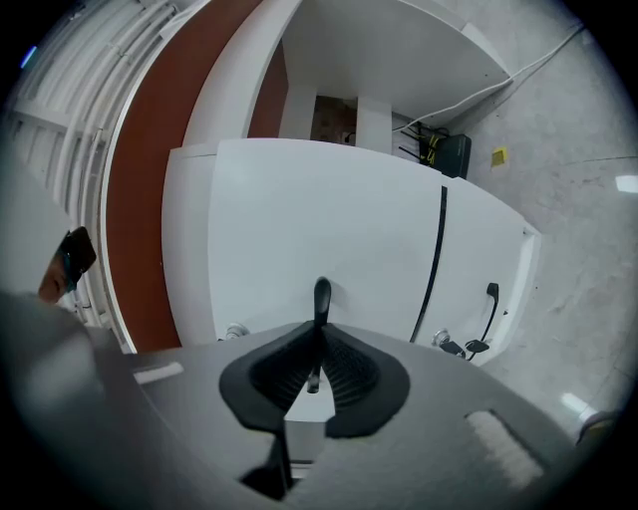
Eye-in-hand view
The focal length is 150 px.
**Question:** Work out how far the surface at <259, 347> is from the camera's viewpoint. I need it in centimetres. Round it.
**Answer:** 7 centimetres

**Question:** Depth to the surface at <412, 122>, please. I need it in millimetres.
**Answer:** 541 millimetres

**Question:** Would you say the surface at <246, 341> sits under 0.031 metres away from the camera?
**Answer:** No

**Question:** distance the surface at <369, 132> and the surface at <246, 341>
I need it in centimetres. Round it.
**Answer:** 78 centimetres

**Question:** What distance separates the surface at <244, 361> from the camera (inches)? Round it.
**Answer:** 2 inches

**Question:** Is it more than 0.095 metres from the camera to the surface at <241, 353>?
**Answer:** No

